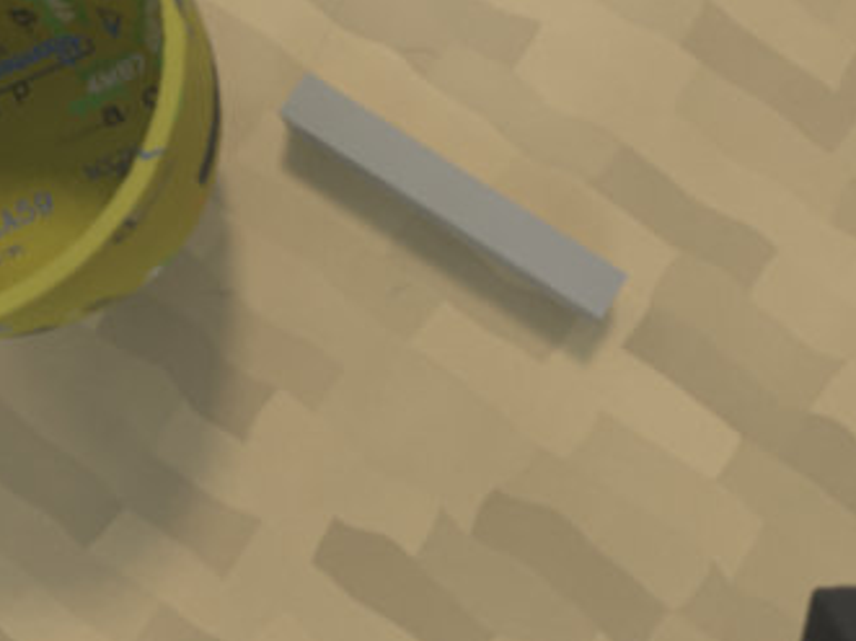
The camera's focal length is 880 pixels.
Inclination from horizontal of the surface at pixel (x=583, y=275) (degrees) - 0 degrees
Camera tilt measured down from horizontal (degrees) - 86 degrees
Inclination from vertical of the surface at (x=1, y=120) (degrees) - 90 degrees
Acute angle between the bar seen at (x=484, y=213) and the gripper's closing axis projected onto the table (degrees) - 34 degrees
